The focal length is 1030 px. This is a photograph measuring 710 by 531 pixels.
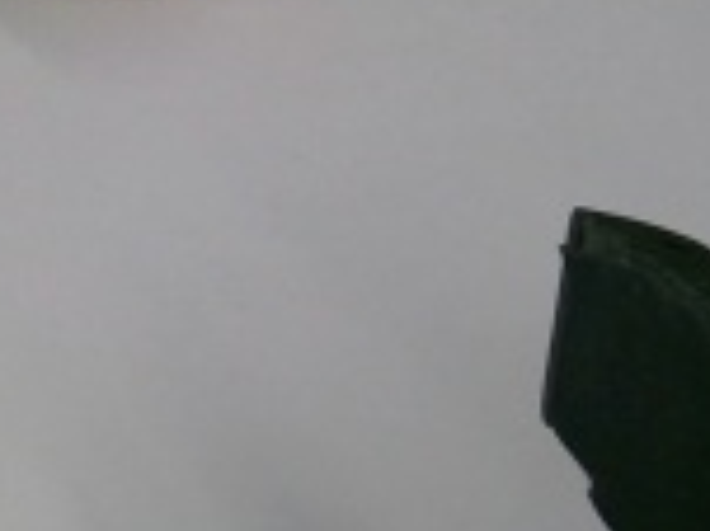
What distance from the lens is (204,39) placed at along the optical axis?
1.035 ft

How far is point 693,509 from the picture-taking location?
8.7 centimetres

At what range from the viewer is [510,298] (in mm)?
249

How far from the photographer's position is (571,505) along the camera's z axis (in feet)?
0.708

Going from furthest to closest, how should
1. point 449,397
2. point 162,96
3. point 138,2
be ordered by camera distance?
point 138,2
point 162,96
point 449,397

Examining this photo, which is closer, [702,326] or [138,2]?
[702,326]

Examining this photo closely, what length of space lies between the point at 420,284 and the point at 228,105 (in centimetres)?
8.5

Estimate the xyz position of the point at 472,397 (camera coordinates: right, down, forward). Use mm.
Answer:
(24, 28, 231)

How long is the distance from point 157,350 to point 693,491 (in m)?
0.169

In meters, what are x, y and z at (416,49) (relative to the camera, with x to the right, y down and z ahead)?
(0.017, -0.064, 0.309)

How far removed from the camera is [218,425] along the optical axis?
22.7 centimetres

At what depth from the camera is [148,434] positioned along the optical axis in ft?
0.740

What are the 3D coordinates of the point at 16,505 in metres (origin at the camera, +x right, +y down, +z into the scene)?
(-0.073, 0.052, 0.214)

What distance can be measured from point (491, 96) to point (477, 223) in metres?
0.048

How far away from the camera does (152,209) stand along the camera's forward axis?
270 millimetres

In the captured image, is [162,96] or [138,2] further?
[138,2]

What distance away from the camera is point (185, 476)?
0.718ft

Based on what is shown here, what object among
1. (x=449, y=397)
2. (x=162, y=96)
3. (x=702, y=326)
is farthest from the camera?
(x=162, y=96)

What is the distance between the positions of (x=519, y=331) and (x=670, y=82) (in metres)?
0.096

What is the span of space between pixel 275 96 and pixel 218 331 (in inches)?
3.36

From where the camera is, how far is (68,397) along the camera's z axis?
0.232 meters

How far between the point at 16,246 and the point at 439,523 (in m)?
0.129
